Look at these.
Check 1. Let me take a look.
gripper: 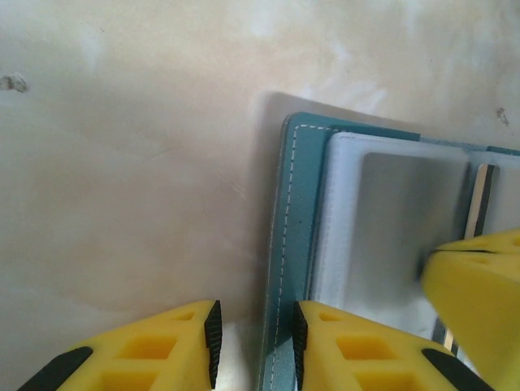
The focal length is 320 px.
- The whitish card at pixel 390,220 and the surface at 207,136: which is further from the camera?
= whitish card at pixel 390,220
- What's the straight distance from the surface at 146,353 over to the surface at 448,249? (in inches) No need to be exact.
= 4
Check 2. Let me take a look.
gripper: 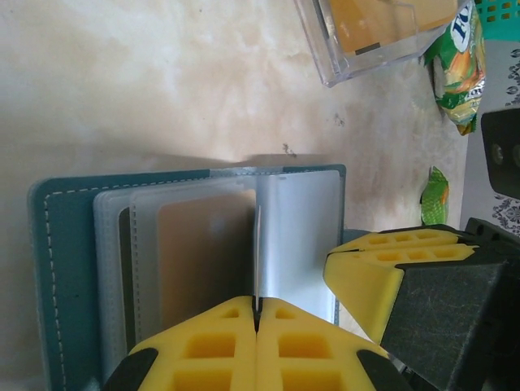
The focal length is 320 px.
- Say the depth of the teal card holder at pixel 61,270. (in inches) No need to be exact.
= 3
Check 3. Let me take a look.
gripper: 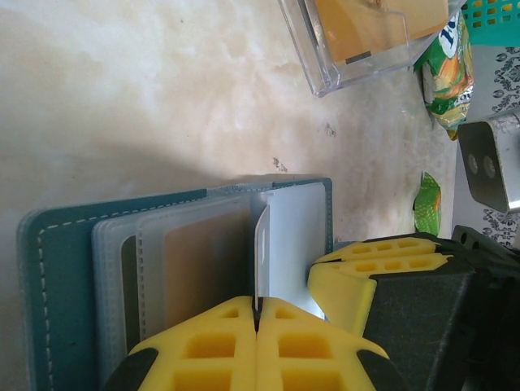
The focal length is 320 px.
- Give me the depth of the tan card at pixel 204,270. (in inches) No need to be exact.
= 4
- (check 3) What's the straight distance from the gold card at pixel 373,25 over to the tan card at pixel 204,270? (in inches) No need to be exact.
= 5
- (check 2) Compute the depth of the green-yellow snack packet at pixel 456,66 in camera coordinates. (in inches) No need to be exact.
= 12
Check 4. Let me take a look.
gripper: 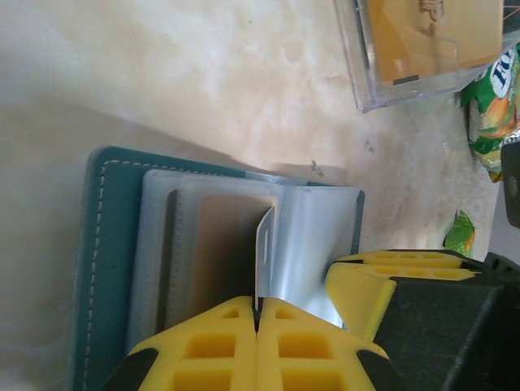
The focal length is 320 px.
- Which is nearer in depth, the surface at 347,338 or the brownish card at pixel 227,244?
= surface at 347,338
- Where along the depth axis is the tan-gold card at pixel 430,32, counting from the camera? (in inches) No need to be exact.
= 6
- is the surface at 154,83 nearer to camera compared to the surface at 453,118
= yes
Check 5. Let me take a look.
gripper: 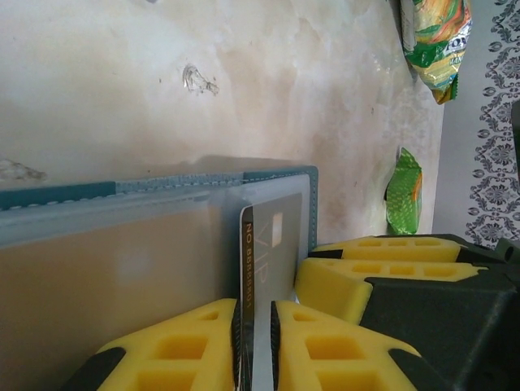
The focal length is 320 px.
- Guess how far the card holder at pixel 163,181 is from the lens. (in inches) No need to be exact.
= 3
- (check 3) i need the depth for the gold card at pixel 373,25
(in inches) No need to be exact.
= 6
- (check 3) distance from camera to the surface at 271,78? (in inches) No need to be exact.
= 6
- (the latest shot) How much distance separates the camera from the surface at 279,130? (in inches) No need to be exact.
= 5
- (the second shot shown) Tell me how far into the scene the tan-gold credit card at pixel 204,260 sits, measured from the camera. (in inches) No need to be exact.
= 4
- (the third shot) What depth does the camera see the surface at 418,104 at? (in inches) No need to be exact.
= 13
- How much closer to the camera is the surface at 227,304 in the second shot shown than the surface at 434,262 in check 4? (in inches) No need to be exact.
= 3
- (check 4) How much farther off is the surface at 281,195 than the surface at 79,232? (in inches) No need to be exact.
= 2
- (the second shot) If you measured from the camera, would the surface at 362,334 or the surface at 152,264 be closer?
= surface at 152,264
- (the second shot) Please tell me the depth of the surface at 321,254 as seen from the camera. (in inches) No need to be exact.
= 7
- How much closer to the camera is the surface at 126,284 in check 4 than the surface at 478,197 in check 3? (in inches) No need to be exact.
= 3
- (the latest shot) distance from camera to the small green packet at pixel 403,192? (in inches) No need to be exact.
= 10
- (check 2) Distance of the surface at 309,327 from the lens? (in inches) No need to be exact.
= 3
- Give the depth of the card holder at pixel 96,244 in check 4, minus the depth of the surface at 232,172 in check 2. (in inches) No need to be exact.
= -2
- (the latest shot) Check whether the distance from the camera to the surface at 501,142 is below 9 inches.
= no
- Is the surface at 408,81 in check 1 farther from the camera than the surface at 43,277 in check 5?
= yes
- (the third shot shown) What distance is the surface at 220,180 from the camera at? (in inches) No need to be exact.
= 5
